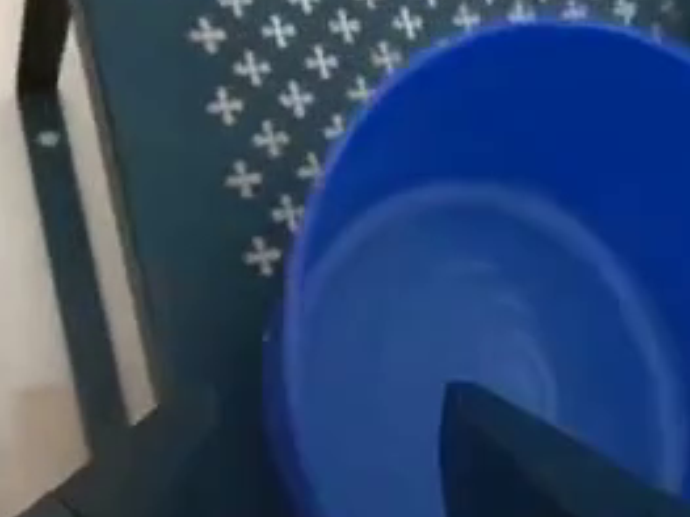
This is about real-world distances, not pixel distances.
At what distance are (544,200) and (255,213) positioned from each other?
0.06 metres

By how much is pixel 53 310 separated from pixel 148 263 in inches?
5.41

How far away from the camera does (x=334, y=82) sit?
7.25 inches

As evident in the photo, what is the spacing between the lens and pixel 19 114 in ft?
0.96

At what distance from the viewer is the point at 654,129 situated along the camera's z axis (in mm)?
165

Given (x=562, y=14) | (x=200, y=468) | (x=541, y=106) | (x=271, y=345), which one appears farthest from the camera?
(x=562, y=14)

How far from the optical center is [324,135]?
18.0 cm

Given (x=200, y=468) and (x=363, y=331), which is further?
(x=363, y=331)

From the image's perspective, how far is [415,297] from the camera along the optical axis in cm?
16.3

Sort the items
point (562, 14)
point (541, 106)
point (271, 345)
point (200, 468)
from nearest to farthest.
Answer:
point (200, 468) → point (271, 345) → point (541, 106) → point (562, 14)

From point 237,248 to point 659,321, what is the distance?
87mm

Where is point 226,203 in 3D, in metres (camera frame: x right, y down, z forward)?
(-0.024, -0.011, 0.166)

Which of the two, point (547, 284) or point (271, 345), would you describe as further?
point (547, 284)

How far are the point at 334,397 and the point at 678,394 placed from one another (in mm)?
74

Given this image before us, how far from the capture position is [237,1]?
7.09 inches

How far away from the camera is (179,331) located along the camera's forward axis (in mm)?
155

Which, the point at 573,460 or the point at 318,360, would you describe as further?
the point at 318,360

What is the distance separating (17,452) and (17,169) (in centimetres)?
9.7

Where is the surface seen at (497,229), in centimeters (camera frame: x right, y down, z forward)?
(2.9, -0.6, 17.2)

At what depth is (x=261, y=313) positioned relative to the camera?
0.535ft

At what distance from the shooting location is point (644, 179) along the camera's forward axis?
0.563 ft

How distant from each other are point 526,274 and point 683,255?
31 millimetres

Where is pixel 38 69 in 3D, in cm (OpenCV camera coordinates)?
(-10.5, -6.4, 28.1)
